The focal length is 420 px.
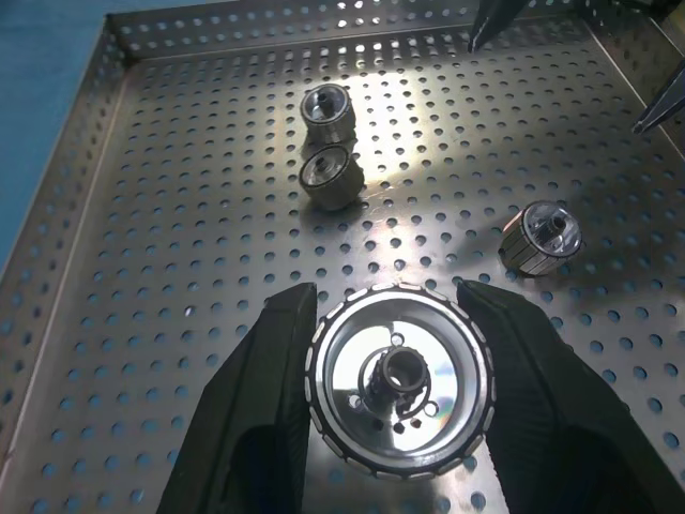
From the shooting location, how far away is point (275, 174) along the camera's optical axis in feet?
0.897

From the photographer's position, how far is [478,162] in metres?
0.269

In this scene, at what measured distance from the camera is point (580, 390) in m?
0.065

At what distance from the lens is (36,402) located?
0.672 feet

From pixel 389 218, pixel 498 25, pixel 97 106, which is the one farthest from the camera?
pixel 97 106

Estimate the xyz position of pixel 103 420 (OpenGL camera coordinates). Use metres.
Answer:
(-0.114, -0.078, -0.199)

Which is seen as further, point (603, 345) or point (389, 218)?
point (389, 218)

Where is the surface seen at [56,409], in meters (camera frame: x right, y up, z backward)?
(-0.140, -0.074, -0.203)

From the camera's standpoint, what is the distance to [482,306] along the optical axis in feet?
0.297

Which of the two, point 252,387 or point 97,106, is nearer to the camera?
point 252,387

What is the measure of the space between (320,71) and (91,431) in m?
0.278

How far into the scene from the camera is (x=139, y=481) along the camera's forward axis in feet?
0.605

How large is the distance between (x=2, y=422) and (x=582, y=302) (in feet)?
0.937

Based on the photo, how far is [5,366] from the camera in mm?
199

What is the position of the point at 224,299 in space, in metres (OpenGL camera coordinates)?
(-0.064, -0.022, -0.229)

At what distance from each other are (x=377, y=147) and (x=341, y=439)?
233 millimetres

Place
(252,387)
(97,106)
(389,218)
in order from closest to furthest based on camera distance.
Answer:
(252,387), (389,218), (97,106)

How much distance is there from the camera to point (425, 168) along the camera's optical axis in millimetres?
269

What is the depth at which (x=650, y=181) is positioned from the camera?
25.2 cm

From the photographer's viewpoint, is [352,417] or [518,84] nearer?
[352,417]

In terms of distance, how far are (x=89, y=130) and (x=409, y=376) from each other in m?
0.299

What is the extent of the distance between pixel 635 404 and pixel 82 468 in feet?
0.824

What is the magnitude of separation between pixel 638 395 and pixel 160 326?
23.5 cm
